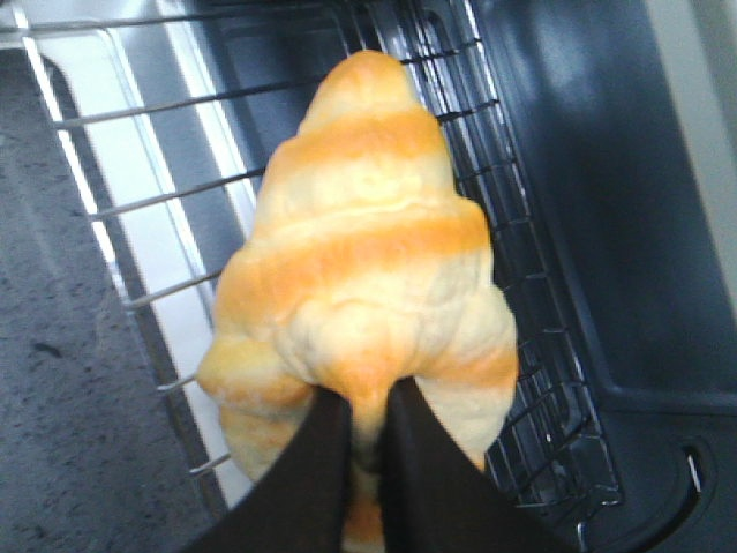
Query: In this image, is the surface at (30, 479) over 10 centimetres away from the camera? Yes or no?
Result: Yes
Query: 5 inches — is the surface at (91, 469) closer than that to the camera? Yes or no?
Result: No
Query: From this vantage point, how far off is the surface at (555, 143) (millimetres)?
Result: About 289 millimetres
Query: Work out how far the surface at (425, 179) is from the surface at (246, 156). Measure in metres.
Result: About 0.102 metres
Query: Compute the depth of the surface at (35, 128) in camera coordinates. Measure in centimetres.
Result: About 19.5 centimetres
